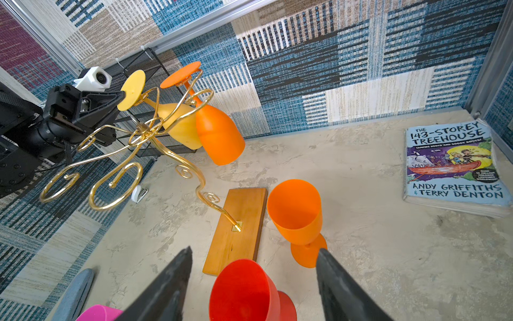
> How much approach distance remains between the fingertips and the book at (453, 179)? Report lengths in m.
Something like 0.229 m.
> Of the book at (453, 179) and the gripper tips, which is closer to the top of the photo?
The book at (453, 179) is nearer the top of the photo than the gripper tips.
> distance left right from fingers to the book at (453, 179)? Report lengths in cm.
For the book at (453, 179): 37.5 cm to the right.
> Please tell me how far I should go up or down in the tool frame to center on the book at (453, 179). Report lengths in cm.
The gripper's vertical error to the book at (453, 179), expressed in its own frame, is 9.7 cm down.
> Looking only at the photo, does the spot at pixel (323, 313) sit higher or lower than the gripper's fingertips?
In the photo, the spot at pixel (323, 313) appears lower than the gripper's fingertips.
